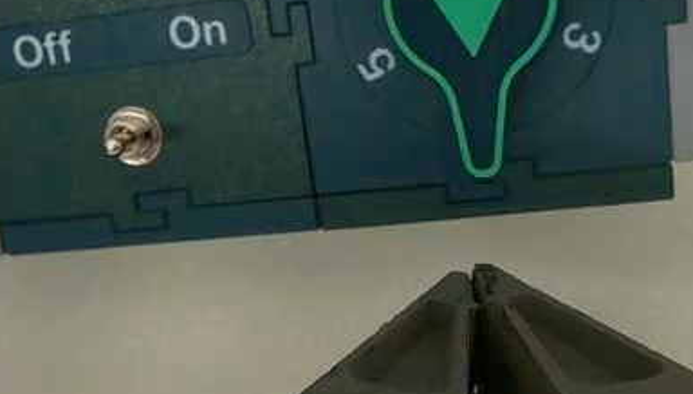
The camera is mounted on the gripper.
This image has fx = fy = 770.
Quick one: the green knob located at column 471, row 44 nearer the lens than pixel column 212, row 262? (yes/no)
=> yes
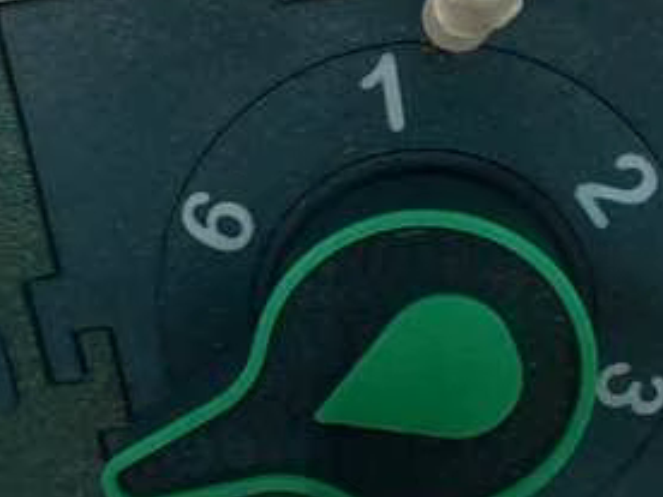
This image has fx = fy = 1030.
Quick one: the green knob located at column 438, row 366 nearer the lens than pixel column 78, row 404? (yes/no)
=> yes
